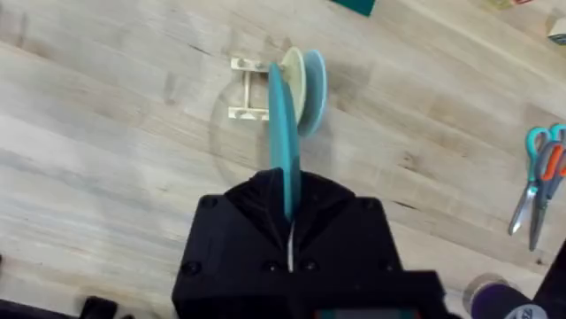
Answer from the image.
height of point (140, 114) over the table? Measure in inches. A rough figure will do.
approx. 0 inches
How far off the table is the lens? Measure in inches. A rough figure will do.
approx. 19 inches
